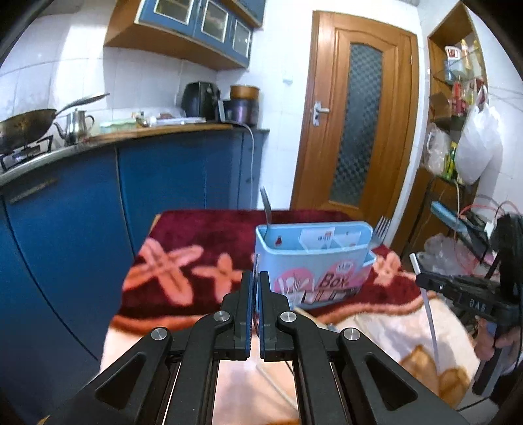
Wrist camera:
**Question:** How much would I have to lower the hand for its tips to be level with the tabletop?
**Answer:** 13.7 centimetres

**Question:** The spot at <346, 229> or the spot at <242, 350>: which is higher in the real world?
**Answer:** The spot at <242, 350>

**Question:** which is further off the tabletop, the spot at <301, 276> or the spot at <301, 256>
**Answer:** The spot at <301, 256>

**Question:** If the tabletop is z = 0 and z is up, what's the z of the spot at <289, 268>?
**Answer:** 8.0 centimetres

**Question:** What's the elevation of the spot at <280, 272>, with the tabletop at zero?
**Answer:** 7.4 centimetres

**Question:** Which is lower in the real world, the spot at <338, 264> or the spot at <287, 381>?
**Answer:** The spot at <287, 381>

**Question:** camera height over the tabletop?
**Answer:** 23.0 centimetres

